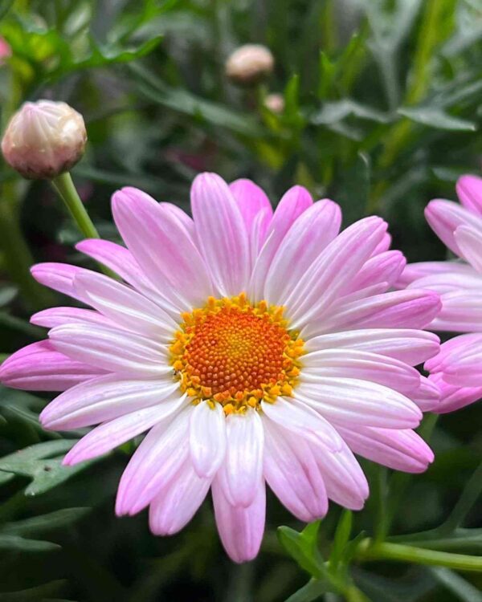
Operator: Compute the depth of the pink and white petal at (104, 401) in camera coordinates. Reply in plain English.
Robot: The distance from the camera to the pink and white petal at (104, 401) is 15.9 cm.
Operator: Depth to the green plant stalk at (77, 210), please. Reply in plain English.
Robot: The camera is separated from the green plant stalk at (77, 210) by 17.5 cm.
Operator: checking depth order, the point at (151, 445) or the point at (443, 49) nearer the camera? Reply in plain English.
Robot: Of the point at (151, 445) and the point at (443, 49), the lower depth value goes to the point at (151, 445).
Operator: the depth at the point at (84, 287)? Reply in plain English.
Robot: Along the camera's viewing axis, the point at (84, 287) is 16.4 cm out.
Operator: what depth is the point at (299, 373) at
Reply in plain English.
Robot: Measured from the camera, the point at (299, 373) is 17.6 cm away.
